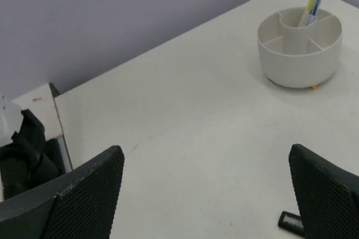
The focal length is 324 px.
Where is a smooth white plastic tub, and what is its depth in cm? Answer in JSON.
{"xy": [300, 61], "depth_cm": 53.1}
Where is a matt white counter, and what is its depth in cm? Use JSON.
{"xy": [187, 101], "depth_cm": 64.2}
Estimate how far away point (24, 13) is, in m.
0.657
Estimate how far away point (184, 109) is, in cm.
63.0
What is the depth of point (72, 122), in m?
0.670
